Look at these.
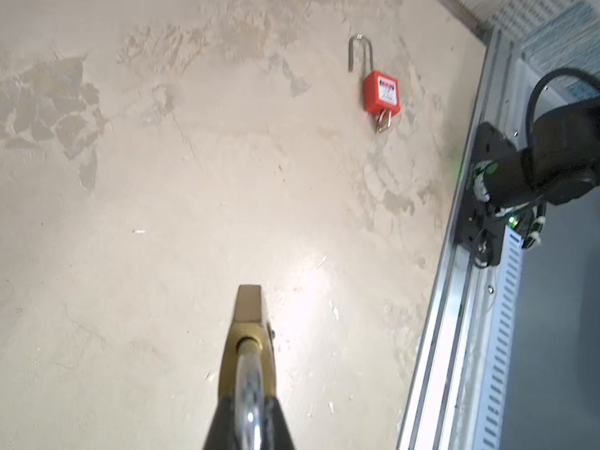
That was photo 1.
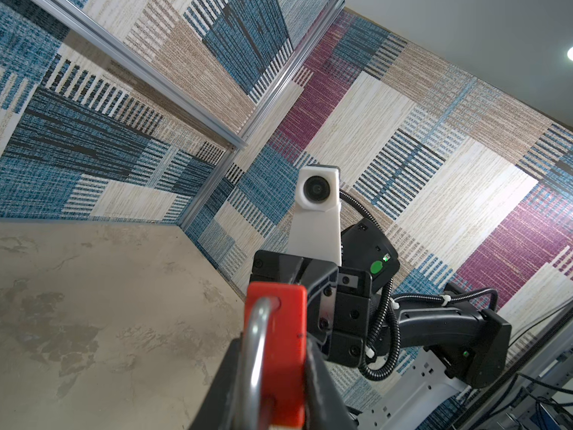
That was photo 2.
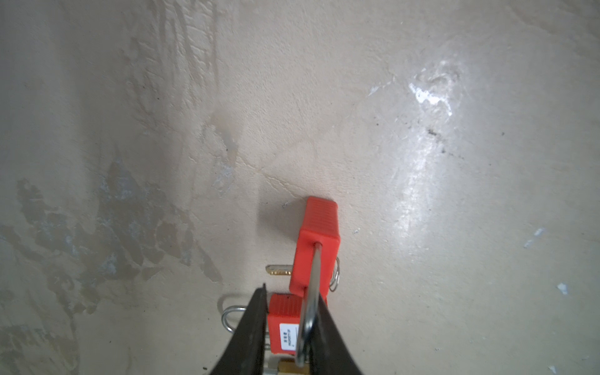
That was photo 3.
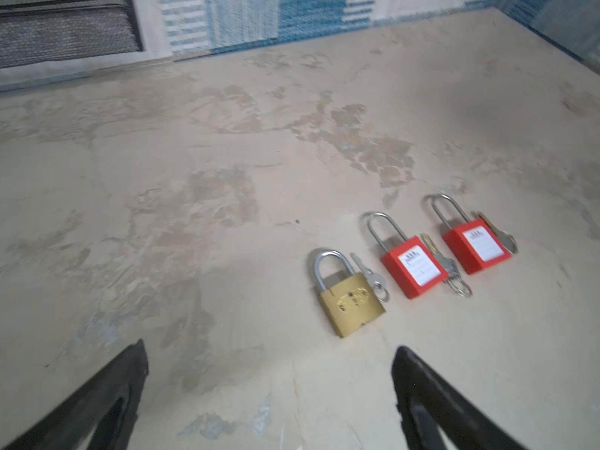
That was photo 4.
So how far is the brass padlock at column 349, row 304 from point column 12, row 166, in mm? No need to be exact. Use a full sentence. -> The actual distance between the brass padlock at column 349, row 304 and point column 12, row 166 is close to 404 mm.
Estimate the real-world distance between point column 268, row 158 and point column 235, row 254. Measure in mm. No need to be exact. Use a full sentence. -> Measured point to point, point column 268, row 158 and point column 235, row 254 are 128 mm apart.
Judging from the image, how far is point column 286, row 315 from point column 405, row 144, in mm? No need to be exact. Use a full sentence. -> The straight-line distance between point column 286, row 315 and point column 405, row 144 is 273 mm.
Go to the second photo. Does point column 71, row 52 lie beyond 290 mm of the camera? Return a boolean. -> true
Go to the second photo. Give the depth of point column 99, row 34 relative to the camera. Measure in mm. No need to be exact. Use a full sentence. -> From the lens, point column 99, row 34 is about 387 mm away.
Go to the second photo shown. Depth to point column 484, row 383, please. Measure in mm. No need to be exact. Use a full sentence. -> Measured from the camera, point column 484, row 383 is 391 mm away.
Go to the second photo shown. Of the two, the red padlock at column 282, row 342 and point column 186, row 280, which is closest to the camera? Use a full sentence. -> In the comparison between the red padlock at column 282, row 342 and point column 186, row 280, the closer to the camera is the red padlock at column 282, row 342.
